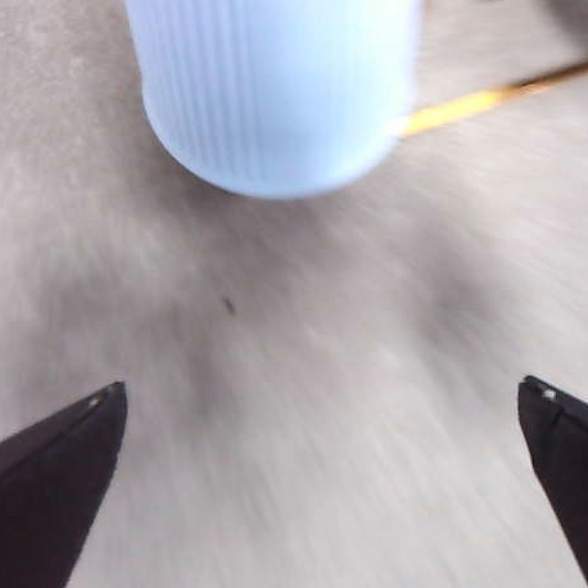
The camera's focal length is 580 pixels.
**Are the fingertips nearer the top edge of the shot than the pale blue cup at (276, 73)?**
no

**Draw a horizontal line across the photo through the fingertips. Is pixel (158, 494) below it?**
yes

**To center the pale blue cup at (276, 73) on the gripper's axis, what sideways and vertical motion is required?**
left by 11 millimeters, up by 69 millimeters

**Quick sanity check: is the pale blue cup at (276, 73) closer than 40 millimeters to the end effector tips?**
no

